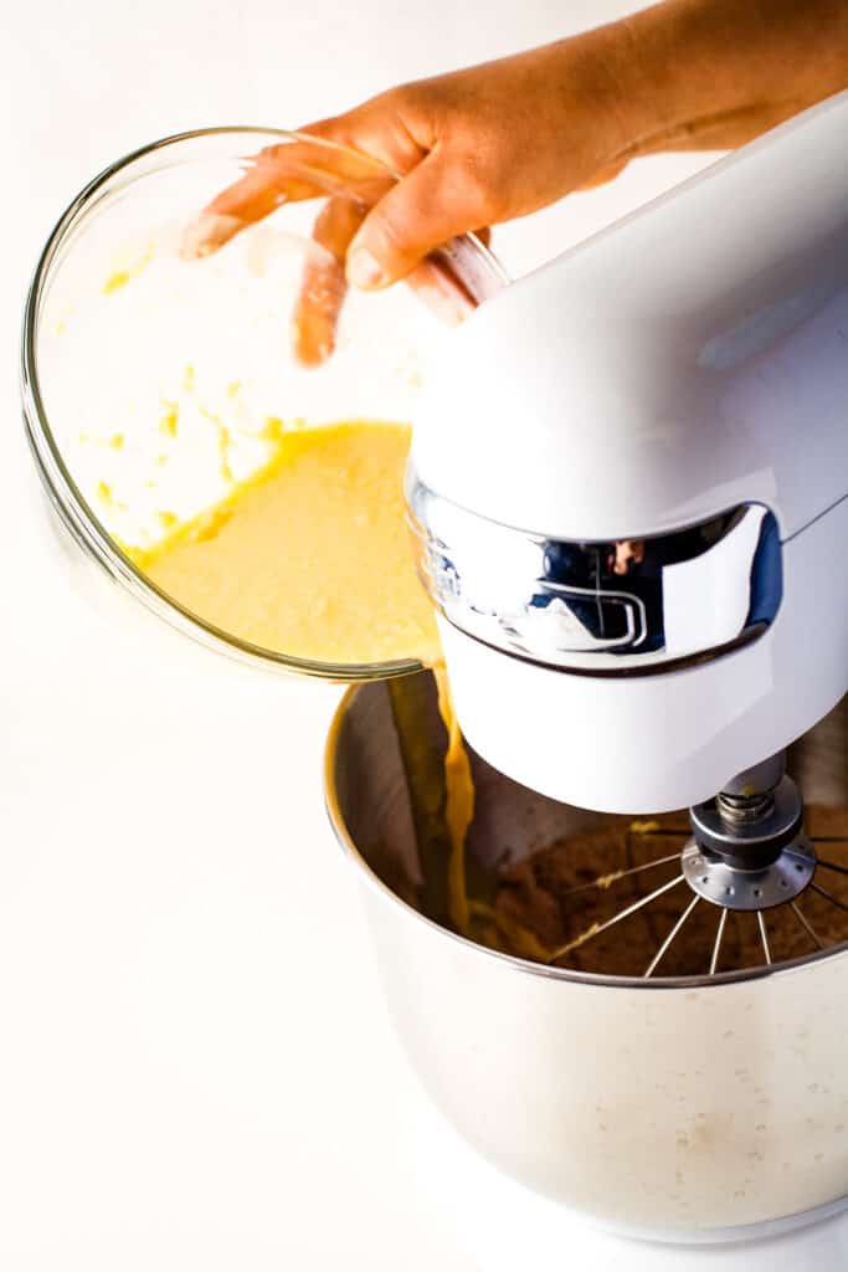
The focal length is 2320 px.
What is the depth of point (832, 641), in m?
0.79
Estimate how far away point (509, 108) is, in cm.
109.4
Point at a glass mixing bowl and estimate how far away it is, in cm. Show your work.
Pixel: (206, 350)
Edge pixels: (81, 544), (339, 148)
Span in pixels = √((339 - 81)² + (544 - 148)²) = 473 px
Real span ≈ 20.9 cm
Distance = focal length · real span / span in pixels = 2320 · 20.9 / 473 = 102.5 cm
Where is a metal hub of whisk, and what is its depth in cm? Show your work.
Pixel: (750, 844)
Edge pixels: (728, 908), (781, 755)
Span in pixels = √((781 - 728)² + (908 - 755)²) = 162 px
Real span ≈ 6.6 cm
Distance = focal length · real span / span in pixels = 2320 · 6.6 / 162 = 94.5 cm
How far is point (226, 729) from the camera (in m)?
1.35
